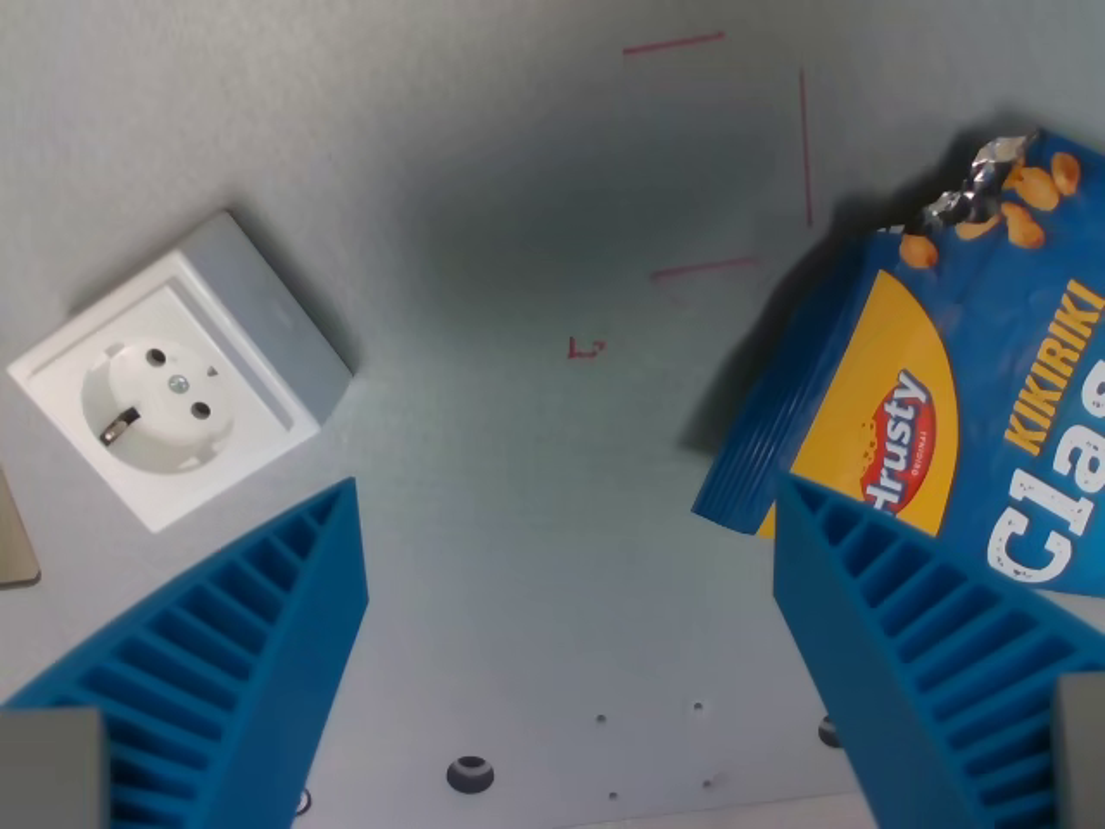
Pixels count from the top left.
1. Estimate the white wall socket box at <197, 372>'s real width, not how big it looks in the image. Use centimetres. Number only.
7.2
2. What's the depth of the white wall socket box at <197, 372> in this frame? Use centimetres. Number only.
29.4
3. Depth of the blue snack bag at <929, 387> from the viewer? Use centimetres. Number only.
30.8
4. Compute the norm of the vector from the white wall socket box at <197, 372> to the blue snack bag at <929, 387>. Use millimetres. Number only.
210
